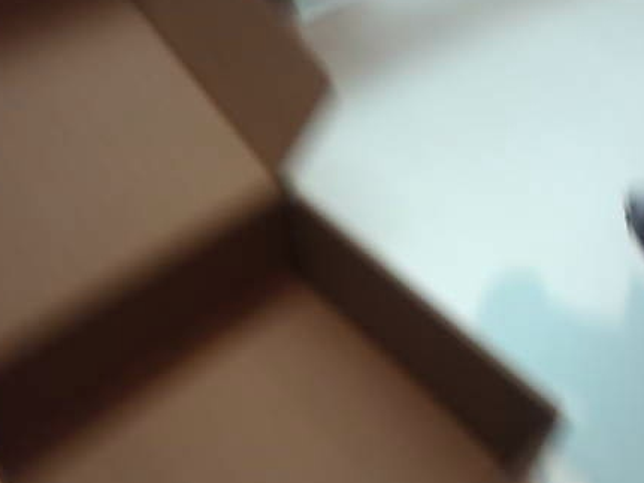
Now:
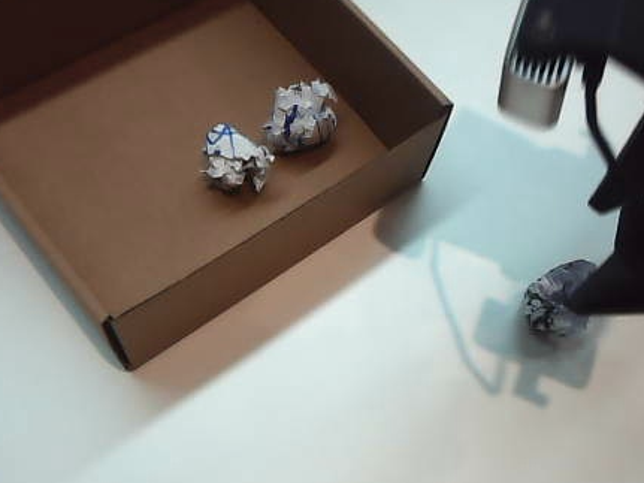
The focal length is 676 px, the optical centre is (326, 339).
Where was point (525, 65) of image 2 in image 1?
moved
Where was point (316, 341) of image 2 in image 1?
out of view
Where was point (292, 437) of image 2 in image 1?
out of view
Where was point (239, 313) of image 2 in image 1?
out of view
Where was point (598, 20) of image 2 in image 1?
moved
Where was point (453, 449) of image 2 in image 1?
out of view
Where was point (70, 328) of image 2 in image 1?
out of view
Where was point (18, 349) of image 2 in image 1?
out of view
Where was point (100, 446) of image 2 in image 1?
out of view
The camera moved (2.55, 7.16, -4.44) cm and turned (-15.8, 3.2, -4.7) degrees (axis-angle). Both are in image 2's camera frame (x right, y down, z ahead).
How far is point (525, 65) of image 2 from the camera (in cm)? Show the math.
Same point in image 1: it moved, so can't triangulate
Depth ~ 24.0 cm
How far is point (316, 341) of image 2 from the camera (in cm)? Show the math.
Same point in image 1: out of view, so can't triangulate
Depth ~ 35.6 cm
